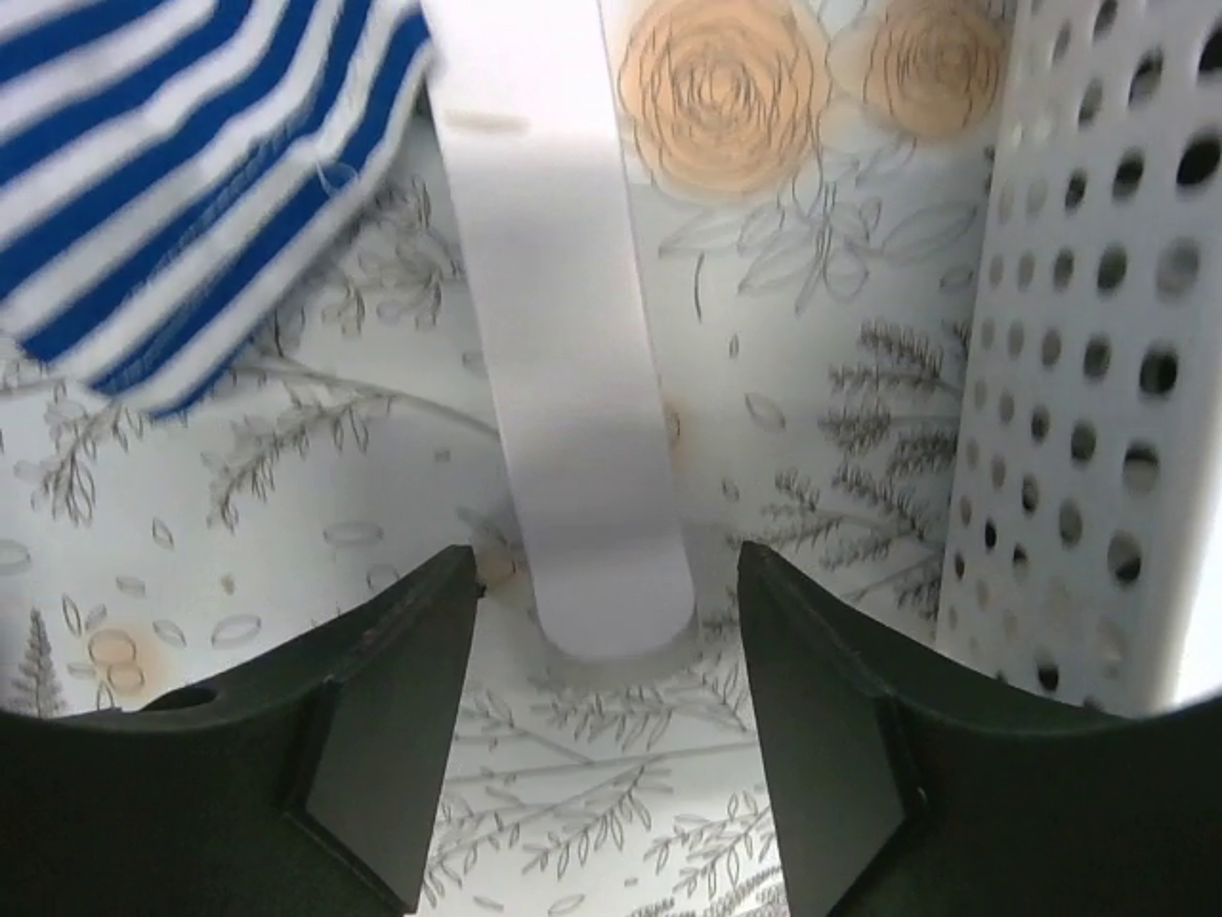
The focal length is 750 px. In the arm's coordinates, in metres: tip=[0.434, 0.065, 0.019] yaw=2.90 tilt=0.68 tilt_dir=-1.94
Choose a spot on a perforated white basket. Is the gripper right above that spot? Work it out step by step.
Perforated white basket: at (1083, 545)
Where the gripper would land: (601, 553)
Error right in the picture ≈ 0.060 m
Error up in the picture ≈ 0.018 m
Picture right, in the arm's axes = (cos(yaw), sin(yaw)) = (cos(2.90), sin(2.90)) = (-0.971, 0.239)
Picture up, in the arm's axes = (-sin(yaw), cos(yaw)) = (-0.239, -0.971)
Move = error right * picture right + error up * picture up = 0.060 * (-0.971, 0.239) + 0.018 * (-0.239, -0.971) = (-0.063, -0.003) m
New position = tip + move = (0.434, 0.065) + (-0.063, -0.003) = (0.371, 0.062) m
Distance to move = sqrt((-0.063)^2 + (-0.003)^2) = 0.063 m
Lined up (within 0.02 m)? 0.063 >= 0.02, so no
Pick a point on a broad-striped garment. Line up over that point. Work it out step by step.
Broad-striped garment: at (193, 144)
Where the gripper would land: (601, 553)
Error right in the picture ≈ -0.063 m
Error up in the picture ≈ 0.073 m
Picture right, in the arm's axes = (cos(yaw), sin(yaw)) = (cos(2.90), sin(2.90)) = (-0.971, 0.239)
Picture up, in the arm's axes = (-sin(yaw), cos(yaw)) = (-0.239, -0.971)
Move = error right * picture right + error up * picture up = -0.063 * (-0.971, 0.239) + 0.073 * (-0.239, -0.971) = (0.044, -0.086) m
New position = tip + move = (0.434, 0.065) + (0.044, -0.086) = (0.478, -0.021) m
Distance to move = sqrt(0.044^2 + (-0.086)^2) = 0.097 m
Lined up to begin with (within 0.02 m)? 0.097 >= 0.02, so no
